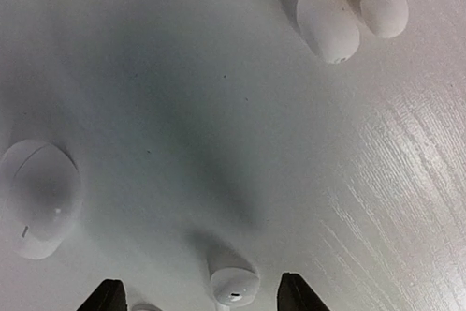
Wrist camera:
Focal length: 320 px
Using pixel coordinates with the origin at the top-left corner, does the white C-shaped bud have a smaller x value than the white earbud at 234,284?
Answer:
no
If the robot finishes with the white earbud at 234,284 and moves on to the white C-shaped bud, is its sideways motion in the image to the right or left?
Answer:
right
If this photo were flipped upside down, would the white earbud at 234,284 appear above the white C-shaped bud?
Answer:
yes
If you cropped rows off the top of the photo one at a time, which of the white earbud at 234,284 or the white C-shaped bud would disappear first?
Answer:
the white C-shaped bud
